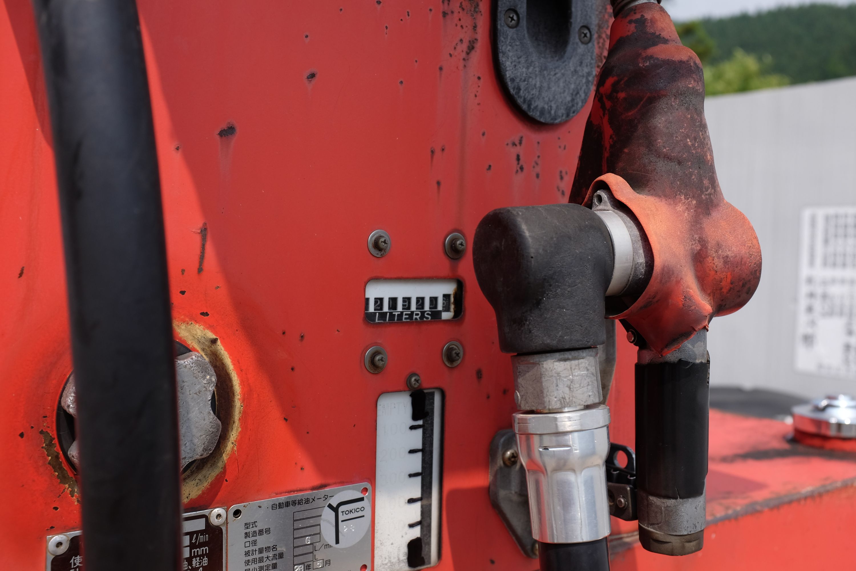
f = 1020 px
Q1. I want to know how far the spot at 384,265 is from the camera.
A1. 60.8 centimeters.

Q2. I want to know how far the metal bracket near 519,490 is from the camera.
A2. 66.8 centimeters.

Q3. I want to know how far the chrome metal fitting near 566,473 is from the camera.
A3. 54.7 centimeters.

